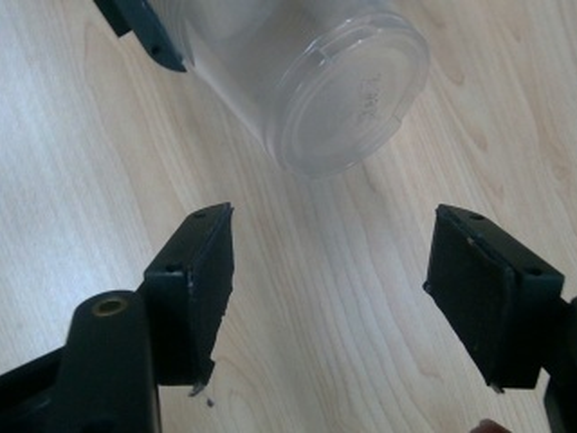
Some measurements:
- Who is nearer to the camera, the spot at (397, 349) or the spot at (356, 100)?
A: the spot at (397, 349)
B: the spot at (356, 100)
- B
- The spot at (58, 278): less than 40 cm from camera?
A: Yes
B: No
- A
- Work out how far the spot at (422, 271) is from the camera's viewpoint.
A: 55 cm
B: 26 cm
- B
